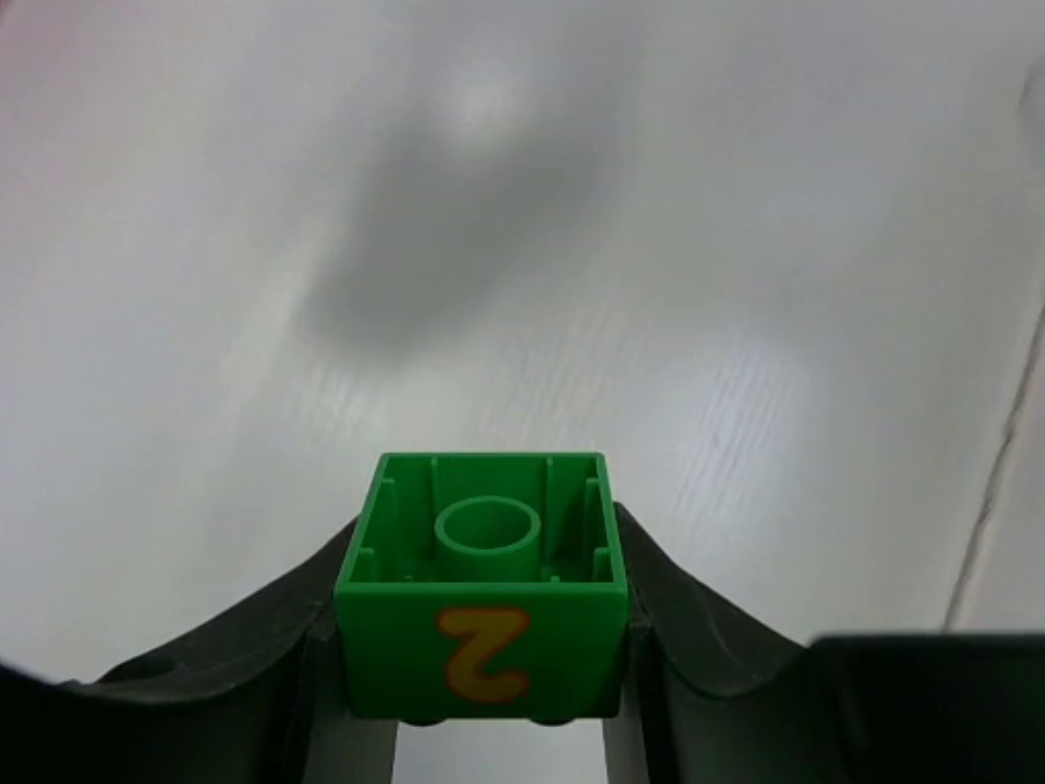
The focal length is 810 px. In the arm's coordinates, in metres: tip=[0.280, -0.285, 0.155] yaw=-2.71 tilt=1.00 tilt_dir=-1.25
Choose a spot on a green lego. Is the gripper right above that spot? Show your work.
Green lego: at (437, 649)
Going straight down, the gripper lands at: (502, 518)
Gap right in the picture: about -0.014 m
Gap up in the picture: about -0.014 m
Picture right, in the arm's axes = (cos(yaw), sin(yaw)) = (cos(-2.71), sin(-2.71)) = (-0.908, -0.418)
Picture up, in the arm's axes = (-sin(yaw), cos(yaw)) = (0.418, -0.908)
Move = gap right * picture right + gap up * picture up = -0.014 * (-0.908, -0.418) + (-0.014) * (0.418, -0.908) = (0.007, 0.019) m
Target = tip + move = (0.280, -0.285) + (0.007, 0.019) = (0.287, -0.266) m
Length of the move = sqrt(0.007^2 + 0.019^2) = 0.02025 m
Lined up (within 0.02 m)? 0.02025 >= 0.02, so no
